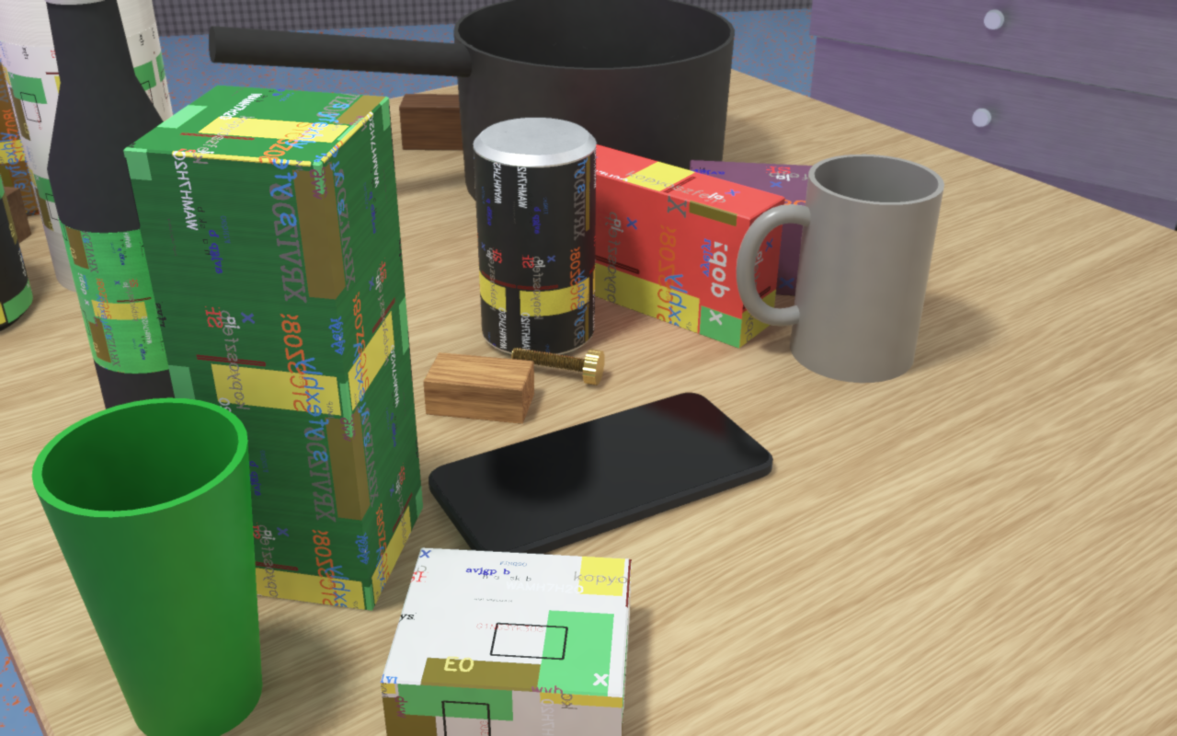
front-most of the block at pixel (479, 387), the spot at (409, 216) - the block at pixel (479, 387)
depth of the spot at (486, 0) - 366.1 centimeters
the box at pixel (679, 245) observed depth - 67.5 centimeters
measured distance the bolt at pixel (571, 363) to the block at pixel (479, 387) - 6.2 centimeters
camera range gap the bolt at pixel (571, 363) over the spot at (123, 204) - 11.1 centimeters
range the spot at (642, 511) to the box at pixel (679, 245) - 19.3 centimeters
